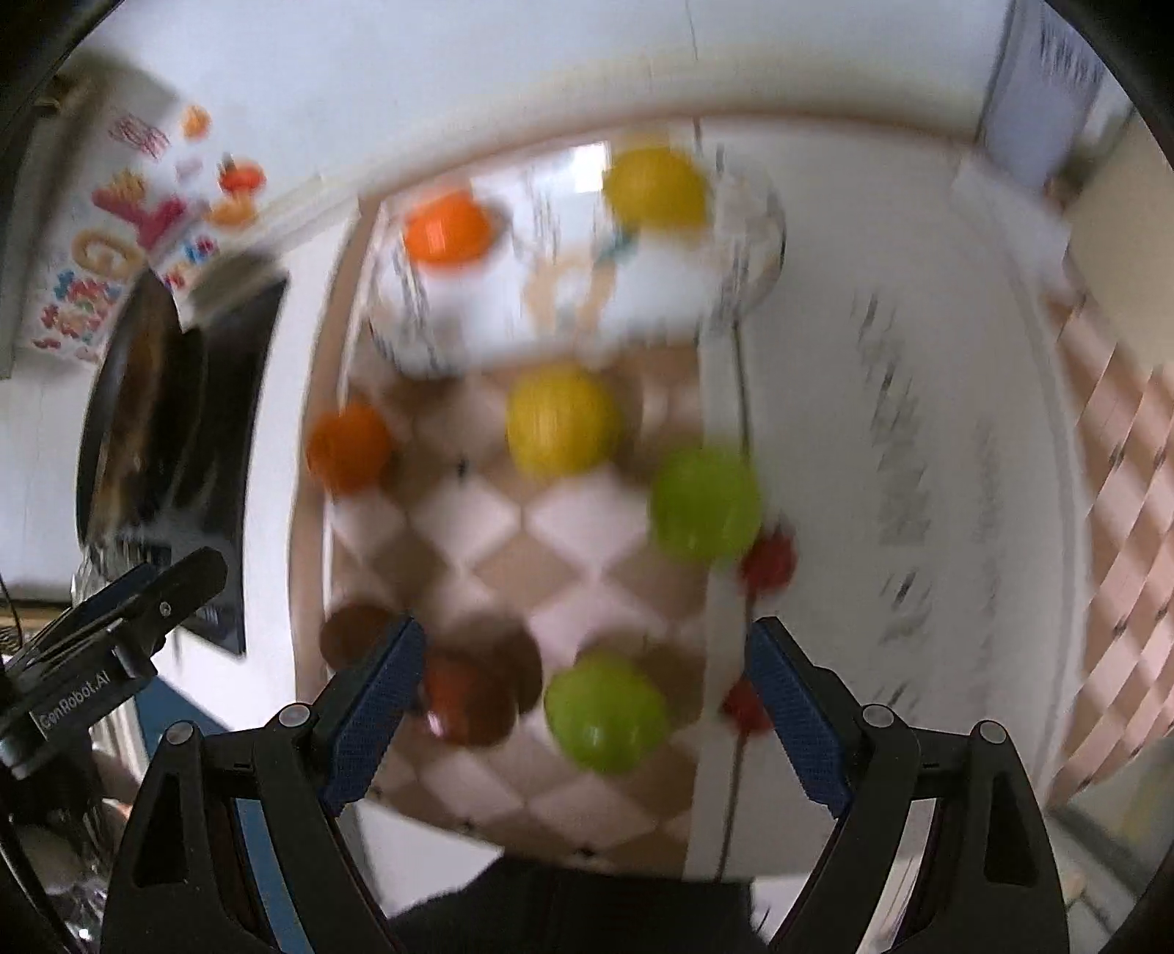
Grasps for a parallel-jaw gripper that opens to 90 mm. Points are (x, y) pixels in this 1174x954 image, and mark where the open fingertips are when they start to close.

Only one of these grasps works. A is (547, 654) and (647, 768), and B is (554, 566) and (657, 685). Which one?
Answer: A

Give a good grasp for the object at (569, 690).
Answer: [[546, 656], [677, 749]]

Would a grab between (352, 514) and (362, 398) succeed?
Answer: Yes

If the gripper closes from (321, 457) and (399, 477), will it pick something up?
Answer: Yes

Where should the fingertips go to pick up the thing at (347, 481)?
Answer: [[344, 511], [376, 396]]

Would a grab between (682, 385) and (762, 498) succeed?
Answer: No

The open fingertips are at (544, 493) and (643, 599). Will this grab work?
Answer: No

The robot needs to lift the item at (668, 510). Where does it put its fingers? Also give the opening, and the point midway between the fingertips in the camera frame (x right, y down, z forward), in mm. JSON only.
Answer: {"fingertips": [[633, 531], [779, 484]], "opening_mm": 74, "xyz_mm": [57, 5, 209]}

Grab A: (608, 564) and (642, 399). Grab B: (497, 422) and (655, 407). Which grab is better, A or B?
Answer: B

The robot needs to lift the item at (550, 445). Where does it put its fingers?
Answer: [[528, 492], [618, 376]]

